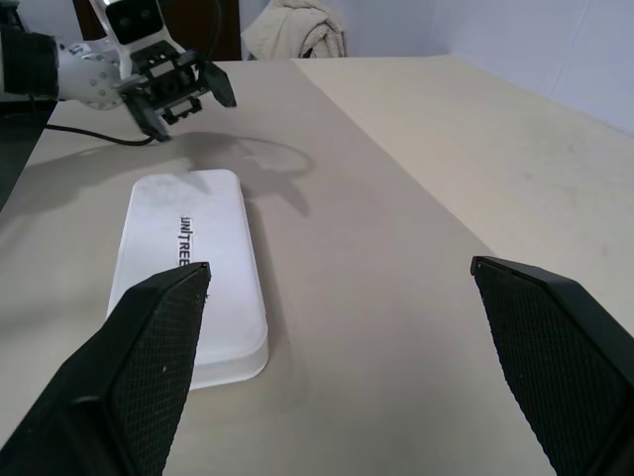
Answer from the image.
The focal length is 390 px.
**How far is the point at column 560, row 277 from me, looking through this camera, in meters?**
0.076 meters

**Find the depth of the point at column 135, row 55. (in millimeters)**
320 millimeters

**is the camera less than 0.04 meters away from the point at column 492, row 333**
nope

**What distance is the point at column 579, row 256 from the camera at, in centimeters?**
32.1 centimeters

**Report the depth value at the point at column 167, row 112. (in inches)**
13.2 inches

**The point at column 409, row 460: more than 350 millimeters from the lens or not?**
nope

